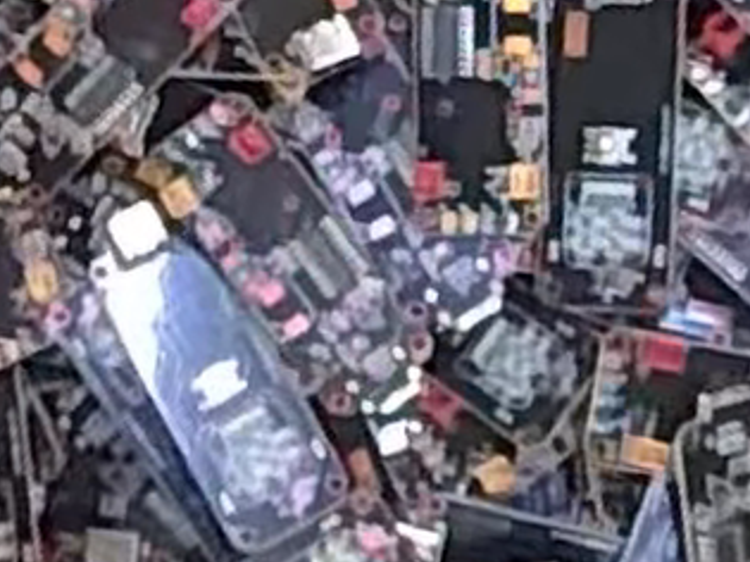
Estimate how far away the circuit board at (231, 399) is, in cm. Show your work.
Edge pixels: (117, 208), (297, 532)
Physical size ~ 5.4 cm
Size in the image = sqrt((297 - 117)**2 + (532 - 208)**2) = 371 px
Focal length ~ 1760 px
Depth = focal length * physical size / size in the image = 1760 * 5.4 / 371 = 25.6 cm
